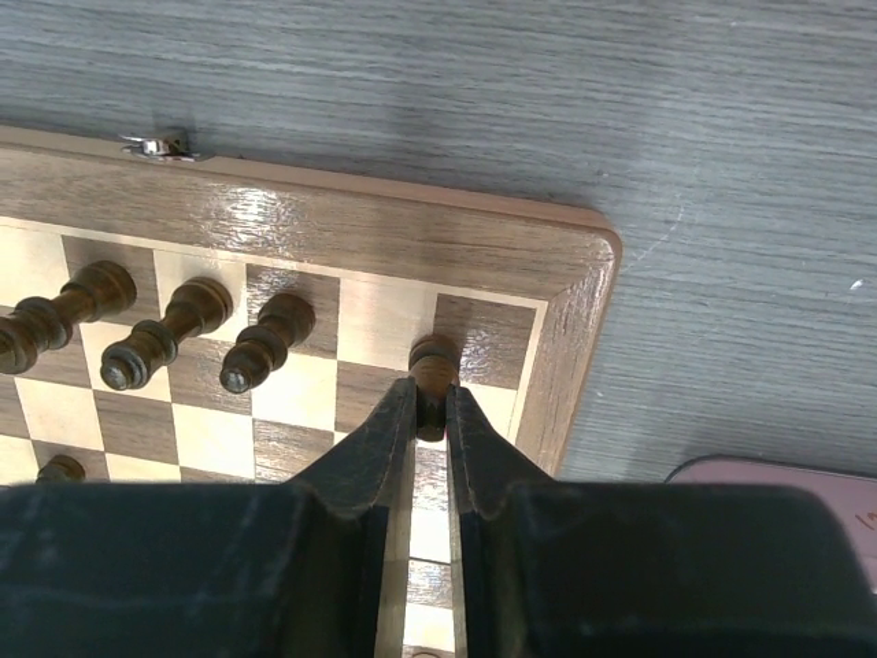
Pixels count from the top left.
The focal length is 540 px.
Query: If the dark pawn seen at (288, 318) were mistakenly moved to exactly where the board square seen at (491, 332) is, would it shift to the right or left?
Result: Right
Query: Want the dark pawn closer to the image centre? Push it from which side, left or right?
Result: Left
